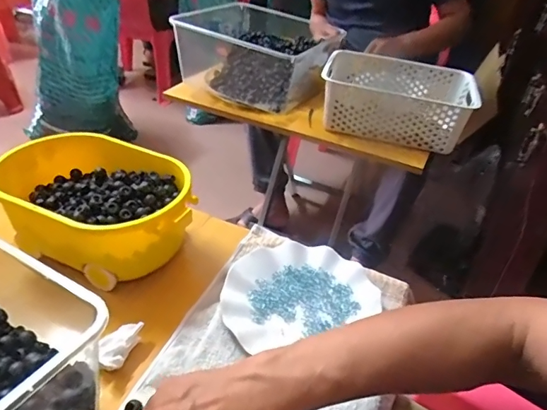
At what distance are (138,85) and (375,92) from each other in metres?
1.762

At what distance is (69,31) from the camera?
4.724 ft

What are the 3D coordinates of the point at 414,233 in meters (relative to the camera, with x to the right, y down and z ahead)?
(0.404, 0.082, 1.223)

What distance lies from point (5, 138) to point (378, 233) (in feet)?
5.459

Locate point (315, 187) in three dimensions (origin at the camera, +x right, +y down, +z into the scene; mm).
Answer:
(152, -61, 1550)

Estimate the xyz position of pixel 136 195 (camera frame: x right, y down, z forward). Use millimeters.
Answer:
(-166, -11, 544)

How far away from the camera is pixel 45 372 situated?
290 mm

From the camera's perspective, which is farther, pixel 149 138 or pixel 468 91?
pixel 149 138

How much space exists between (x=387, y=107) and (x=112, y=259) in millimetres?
588

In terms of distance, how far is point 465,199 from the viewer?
46.25 inches

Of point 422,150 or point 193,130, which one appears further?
point 193,130

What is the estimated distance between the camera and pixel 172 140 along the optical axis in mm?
2097

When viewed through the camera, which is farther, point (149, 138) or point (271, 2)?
point (149, 138)

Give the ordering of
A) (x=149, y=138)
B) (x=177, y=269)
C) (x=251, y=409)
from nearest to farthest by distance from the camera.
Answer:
(x=251, y=409)
(x=177, y=269)
(x=149, y=138)

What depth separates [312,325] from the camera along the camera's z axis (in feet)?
1.616

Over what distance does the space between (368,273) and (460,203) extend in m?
0.743

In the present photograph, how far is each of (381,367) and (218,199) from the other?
6.291 feet

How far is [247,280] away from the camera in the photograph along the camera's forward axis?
522mm

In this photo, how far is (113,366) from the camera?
0.429 metres

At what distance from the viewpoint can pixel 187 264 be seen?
0.619 meters

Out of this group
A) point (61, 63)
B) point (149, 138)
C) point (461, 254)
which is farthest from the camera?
point (149, 138)

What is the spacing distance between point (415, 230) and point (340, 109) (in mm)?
509

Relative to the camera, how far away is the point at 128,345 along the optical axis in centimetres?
44.8
